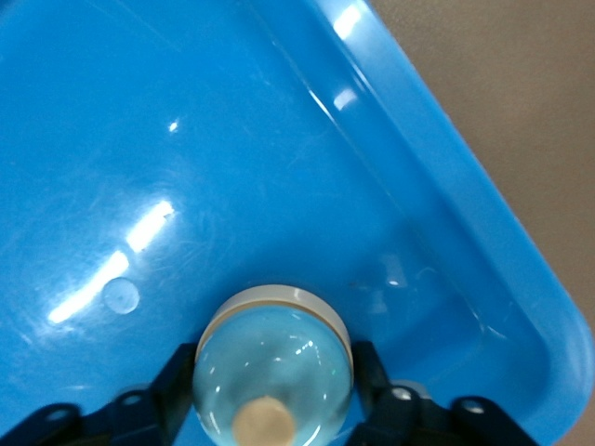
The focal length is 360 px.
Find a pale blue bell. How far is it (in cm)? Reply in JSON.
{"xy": [273, 362], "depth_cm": 11.0}
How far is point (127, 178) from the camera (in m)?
0.141
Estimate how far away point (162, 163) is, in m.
0.139
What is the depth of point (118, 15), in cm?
13.0
